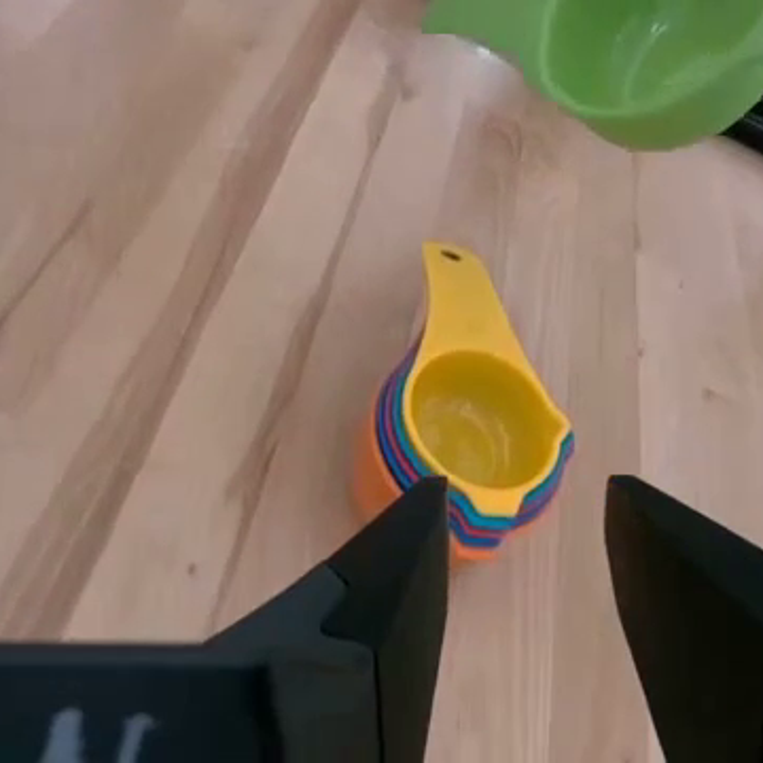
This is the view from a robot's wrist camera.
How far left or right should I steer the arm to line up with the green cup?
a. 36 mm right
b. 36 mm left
a

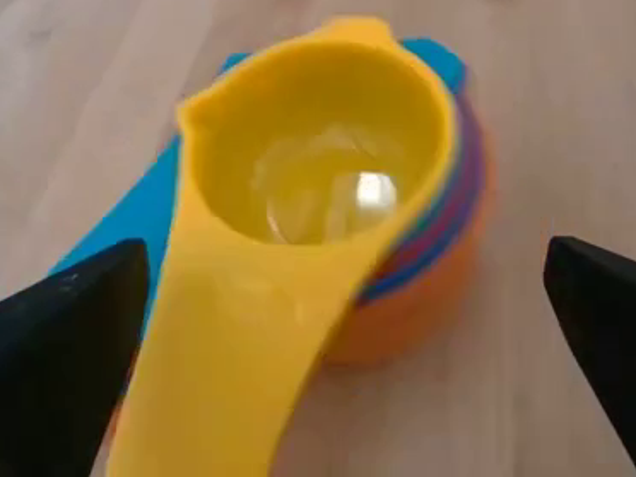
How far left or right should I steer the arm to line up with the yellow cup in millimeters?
5 mm left

